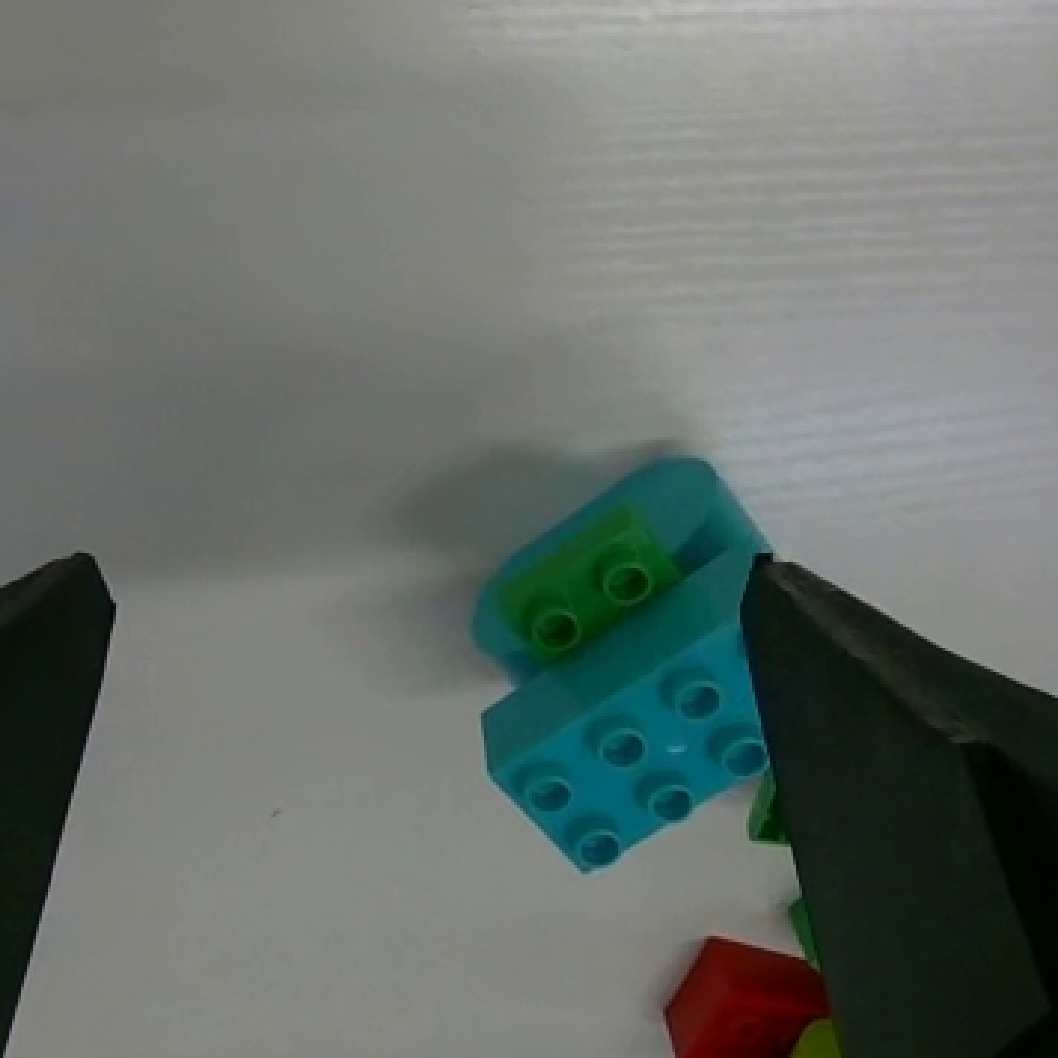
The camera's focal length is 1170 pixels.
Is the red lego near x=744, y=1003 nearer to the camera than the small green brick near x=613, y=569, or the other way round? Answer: The small green brick sits closer.
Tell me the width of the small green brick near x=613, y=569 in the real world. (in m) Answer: About 0.018m, judging by the image.
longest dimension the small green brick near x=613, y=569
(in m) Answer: 0.031m.
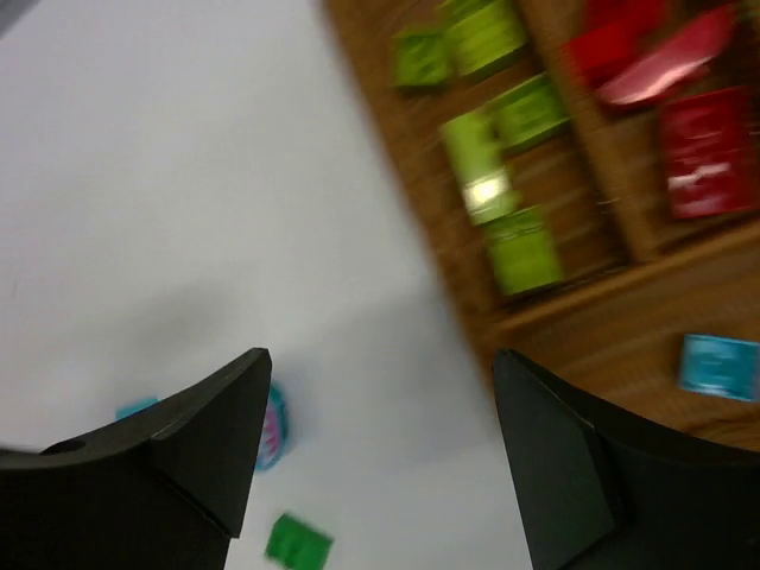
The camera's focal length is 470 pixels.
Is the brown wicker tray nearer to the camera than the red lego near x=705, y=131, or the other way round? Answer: The red lego sits closer.
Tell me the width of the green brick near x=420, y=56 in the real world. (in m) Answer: About 0.033m, judging by the image.
